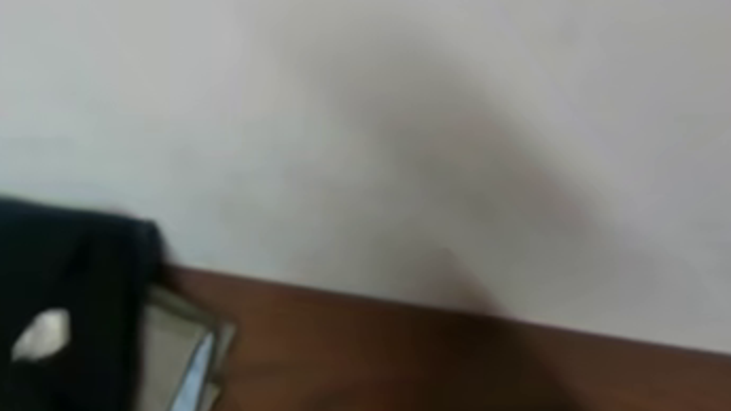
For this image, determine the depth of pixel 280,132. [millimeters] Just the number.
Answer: 425
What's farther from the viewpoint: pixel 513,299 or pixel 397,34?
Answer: pixel 513,299
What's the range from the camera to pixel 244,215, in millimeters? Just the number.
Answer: 499
